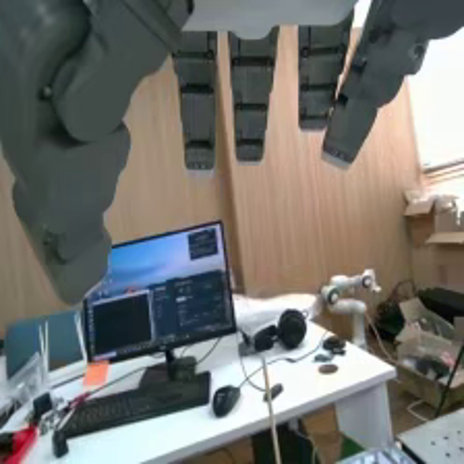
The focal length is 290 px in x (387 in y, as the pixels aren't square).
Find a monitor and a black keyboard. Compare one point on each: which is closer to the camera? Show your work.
Monitor: at (166, 293), depth ≈ 105.9 cm
Black keyboard: at (98, 415), depth ≈ 85.0 cm
Comparison: 85.0 < 105.9
Closer to the camera: black keyboard
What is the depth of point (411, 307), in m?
2.424
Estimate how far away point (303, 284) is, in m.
2.790
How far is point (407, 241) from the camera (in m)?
3.127
